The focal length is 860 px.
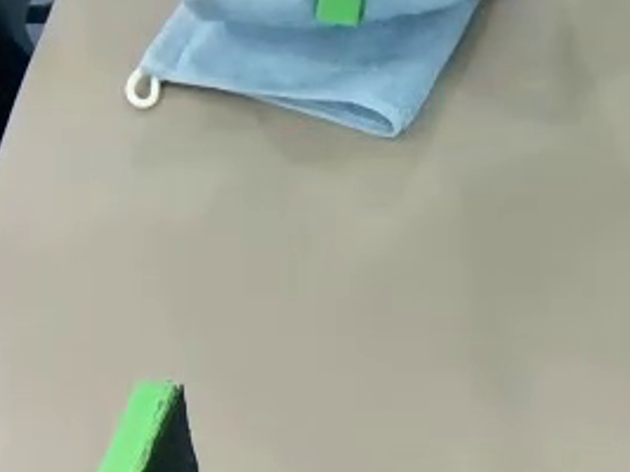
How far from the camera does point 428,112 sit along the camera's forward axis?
1.526 feet

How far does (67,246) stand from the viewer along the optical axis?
44.6cm

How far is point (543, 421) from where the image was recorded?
0.367 m

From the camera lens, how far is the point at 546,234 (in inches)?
16.37

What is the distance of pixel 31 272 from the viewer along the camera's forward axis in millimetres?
441

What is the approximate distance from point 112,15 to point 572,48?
293 mm

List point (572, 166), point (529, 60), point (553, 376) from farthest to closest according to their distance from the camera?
point (529, 60), point (572, 166), point (553, 376)

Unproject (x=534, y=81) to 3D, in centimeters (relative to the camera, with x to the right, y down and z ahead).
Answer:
(12.3, -8.7, 46.6)

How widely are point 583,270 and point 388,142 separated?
0.126 metres

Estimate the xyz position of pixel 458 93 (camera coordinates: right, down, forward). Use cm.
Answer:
(8.0, -8.0, 46.8)

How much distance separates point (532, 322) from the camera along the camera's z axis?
1.288 feet

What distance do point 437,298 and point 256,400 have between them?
0.323ft

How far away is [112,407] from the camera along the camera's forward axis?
396 millimetres

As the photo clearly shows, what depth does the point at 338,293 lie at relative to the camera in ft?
1.355

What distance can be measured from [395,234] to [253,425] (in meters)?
0.119

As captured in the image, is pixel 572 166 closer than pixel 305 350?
No

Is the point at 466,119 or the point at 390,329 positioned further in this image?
the point at 466,119

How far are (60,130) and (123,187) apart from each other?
0.209 feet

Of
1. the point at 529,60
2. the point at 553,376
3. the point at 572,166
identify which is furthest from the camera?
the point at 529,60

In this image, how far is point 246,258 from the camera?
0.430m

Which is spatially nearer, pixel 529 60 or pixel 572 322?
pixel 572 322

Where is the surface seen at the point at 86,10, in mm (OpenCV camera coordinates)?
(-155, -146, 542)

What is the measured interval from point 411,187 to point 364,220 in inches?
1.22
